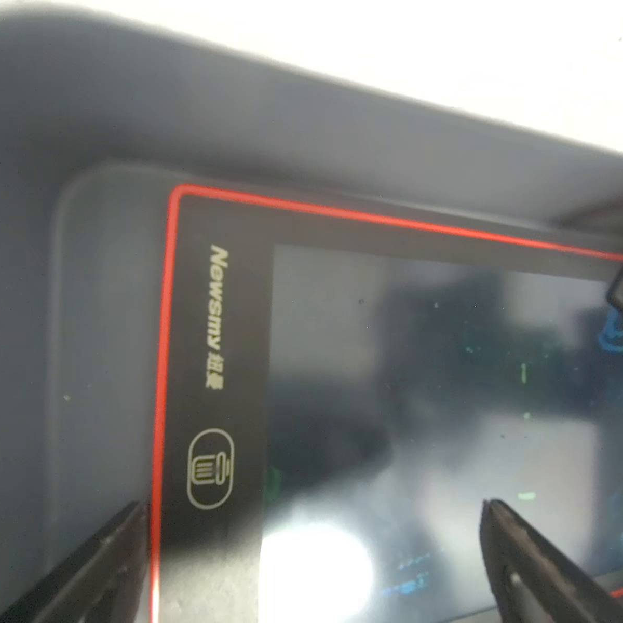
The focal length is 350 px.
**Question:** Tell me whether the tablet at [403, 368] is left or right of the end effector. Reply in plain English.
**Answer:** The answer is right.

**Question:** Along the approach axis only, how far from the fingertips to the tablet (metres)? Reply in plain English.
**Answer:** The tablet is 0.050 meters ahead.

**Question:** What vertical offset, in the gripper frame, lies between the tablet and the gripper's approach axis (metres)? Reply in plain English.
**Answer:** Jog 0.011 meters up.

